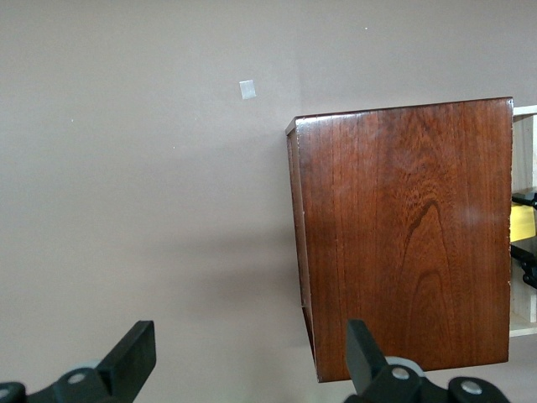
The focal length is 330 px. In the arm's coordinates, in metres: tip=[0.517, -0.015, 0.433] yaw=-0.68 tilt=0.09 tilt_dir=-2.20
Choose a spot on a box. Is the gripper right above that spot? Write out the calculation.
Box: pixel (403, 236)
Spot straight below the gripper: (264, 197)
Offset right in the picture ≈ 0.173 m
Offset up in the picture ≈ -0.020 m
Picture right, in the arm's axes = (cos(yaw), sin(yaw)) = (cos(-0.68), sin(-0.68)) = (0.778, -0.629)
Picture up, in the arm's axes = (-sin(yaw), cos(yaw)) = (0.629, 0.778)
Move = offset right · picture right + offset up · picture up = 0.173 · (0.778, -0.629) + (-0.020) · (0.629, 0.778) = (0.122, -0.124) m
New position = tip + move = (0.517, -0.015) + (0.122, -0.124) = (0.639, -0.139) m
Distance to move = √(0.122² + (-0.124)²) = 0.174 m
Lined up (within 0.02 m)? 0.174 ≥ 0.02, so no
